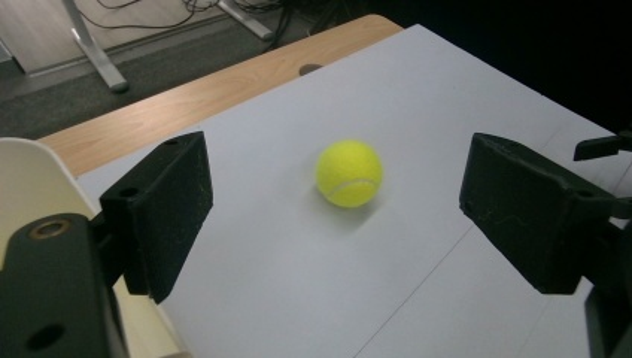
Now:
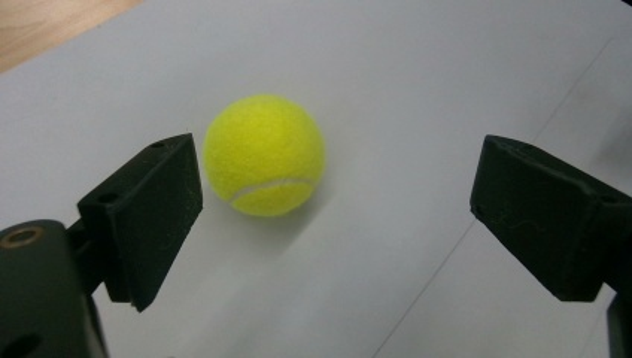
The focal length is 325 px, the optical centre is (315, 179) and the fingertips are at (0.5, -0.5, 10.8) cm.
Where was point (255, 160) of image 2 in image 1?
[351, 167]
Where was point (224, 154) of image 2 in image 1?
[333, 165]
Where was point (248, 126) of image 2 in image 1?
[347, 150]
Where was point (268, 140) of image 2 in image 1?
[358, 158]
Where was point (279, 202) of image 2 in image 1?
[358, 195]
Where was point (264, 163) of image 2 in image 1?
[355, 169]
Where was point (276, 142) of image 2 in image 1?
[362, 159]
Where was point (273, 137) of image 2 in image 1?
[360, 157]
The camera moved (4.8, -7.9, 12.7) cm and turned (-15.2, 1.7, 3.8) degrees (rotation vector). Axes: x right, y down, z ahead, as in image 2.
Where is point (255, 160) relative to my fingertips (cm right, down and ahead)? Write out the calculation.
Match in image 1: (351, 167)
Lens distortion: small
Corrected for the turn = (351, 167) rotated by (15.2, -1.7, -3.8) degrees = (339, 76)
Disparity in x = 339 - 255 = 84 px
Pixels from centre = 339 - 315 = 24 px
Depth = (focal length · move right - pixels from centre · move ahead) / disparity = (325 · 4.8 - 24 · 12.7) / 84 = (1560 - 304.8) / 84 = 1255.2 / 84 = 14.9 cm
Right of the camera = (x - centre x) · depth / focal length = (255 - 315) · 14.9 / 325 = -2.8 cm
Down from the camera = (y - centre y) · depth / focal length = (160 - 179) · 14.9 / 325 = -0.9 cm
From the fingertips = (right, down, depth) - fingertips = (-2.8, -0.9, 14.9) - (0.5, -0.5, 10.8) = (-3.3, -0.4, 4.1) cm
Would closing now pinch that exact spot? no
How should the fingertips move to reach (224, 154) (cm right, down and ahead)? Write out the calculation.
Match in image 1: (333, 165)
Lens distortion: small
Corrected for the turn = (333, 165) rotated by (15.2, -1.7, -3.8) degrees = (320, 75)
Disparity in x = 320 - 224 = 96 px
Pixels from centre = 320 - 315 = 5 px
Depth = (focal length · move right - pixels from centre · move ahead) / disparity = (325 · 4.8 - 5 · 12.7) / 96 = (1560 - 63.5) / 96 = 1496.5 / 96 = 15.6 cm
Right of the camera = (x - centre x) · depth / focal length = (224 - 315) · 15.6 / 325 = -4.4 cm
Down from the camera = (y - centre y) · depth / focal length = (154 - 179) · 15.6 / 325 = -1.2 cm
From the fingertips = (right, down, depth) - fingertips = (-4.4, -1.2, 15.6) - (0.5, -0.5, 10.8) = (-4.9, -0.7, 4.8) cm
Would closing now pinch that exact spot? no
